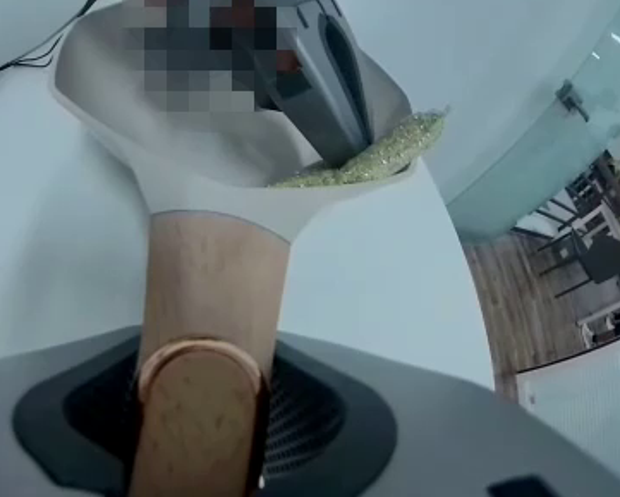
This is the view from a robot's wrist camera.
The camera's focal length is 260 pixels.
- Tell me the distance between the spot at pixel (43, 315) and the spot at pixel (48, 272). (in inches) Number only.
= 1.1
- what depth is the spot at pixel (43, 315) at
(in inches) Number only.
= 4.0
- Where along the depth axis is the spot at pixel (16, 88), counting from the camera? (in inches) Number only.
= 5.3
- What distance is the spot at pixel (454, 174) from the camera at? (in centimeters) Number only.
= 124.8
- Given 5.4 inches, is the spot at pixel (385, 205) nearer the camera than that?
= nope
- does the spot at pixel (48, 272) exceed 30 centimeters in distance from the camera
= nope
